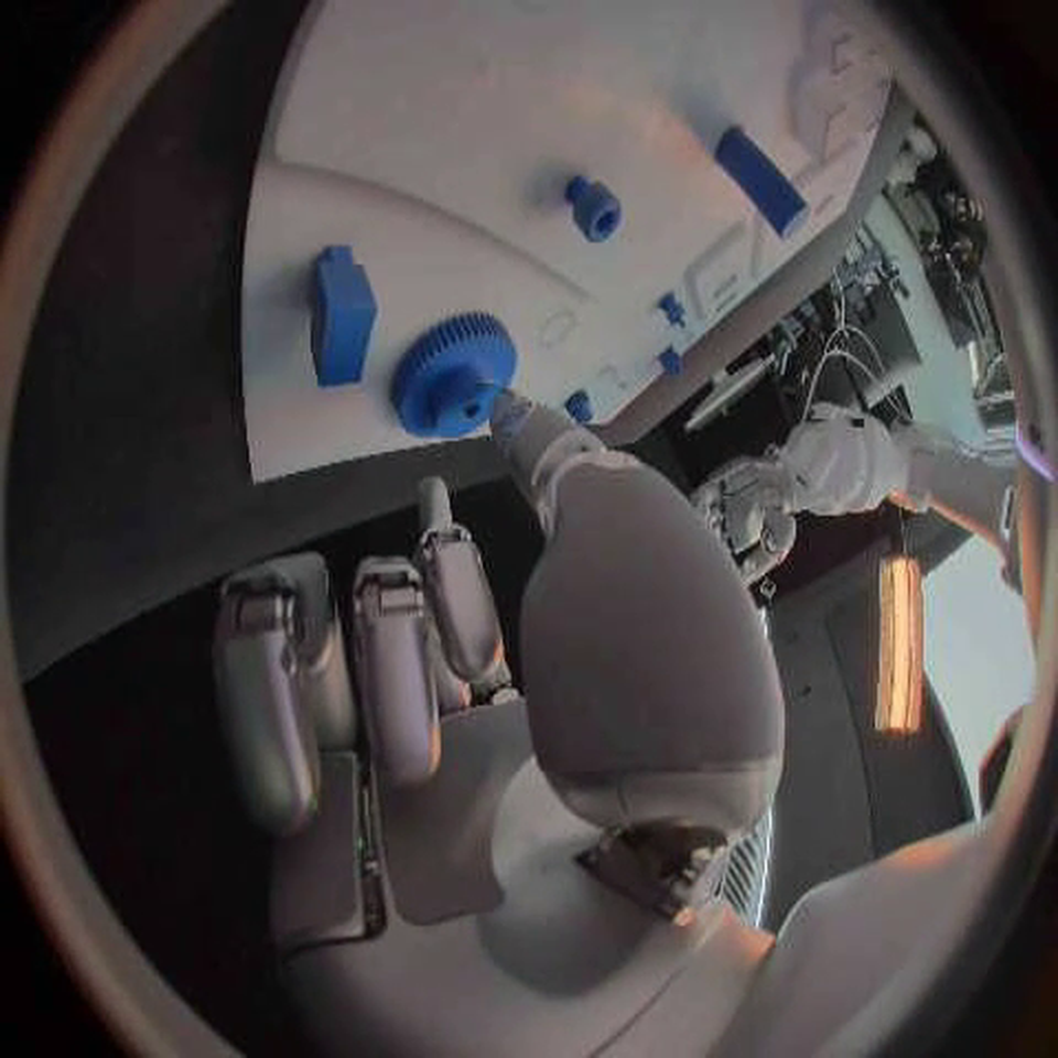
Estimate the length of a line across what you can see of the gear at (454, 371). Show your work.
Real span ≈ 5.5 cm
Edge pixels: (417, 434), (488, 315)
Span in the image = √((488 − 417)² + (434 − 315)²) = 139 px
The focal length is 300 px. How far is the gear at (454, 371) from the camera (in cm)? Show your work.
Depth = focal length × real span / span in the image = 300 × 5.5 / 139 = 11.9 cm
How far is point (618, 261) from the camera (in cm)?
12.2
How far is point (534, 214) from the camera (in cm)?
7.9
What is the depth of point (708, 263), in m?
0.150
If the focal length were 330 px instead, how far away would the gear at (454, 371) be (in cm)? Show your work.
Depth = focal length × real span / span in the image = 330 × 5.5 / 139 = 13.1 cm
